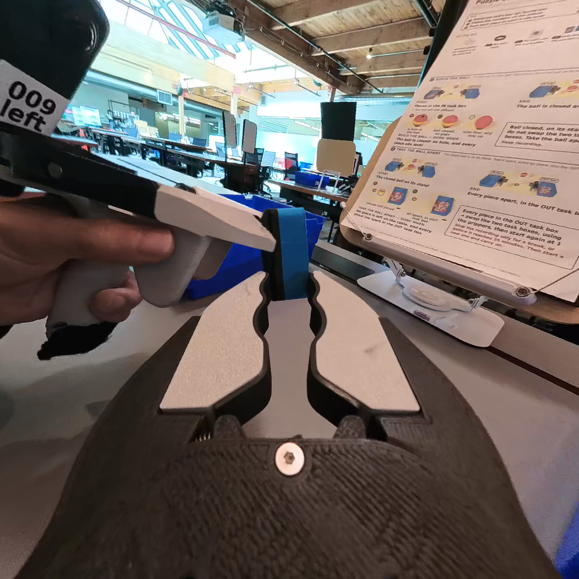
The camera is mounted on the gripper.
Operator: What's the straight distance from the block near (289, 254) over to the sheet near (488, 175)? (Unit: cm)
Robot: 34.6
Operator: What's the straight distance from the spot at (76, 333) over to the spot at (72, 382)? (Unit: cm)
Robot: 8.2
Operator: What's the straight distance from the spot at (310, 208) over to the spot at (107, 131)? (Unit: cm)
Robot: 460.2
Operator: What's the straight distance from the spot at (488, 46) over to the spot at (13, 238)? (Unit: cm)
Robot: 59.5
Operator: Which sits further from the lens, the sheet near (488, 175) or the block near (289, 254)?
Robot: sheet
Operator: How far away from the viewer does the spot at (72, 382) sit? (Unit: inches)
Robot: 7.7
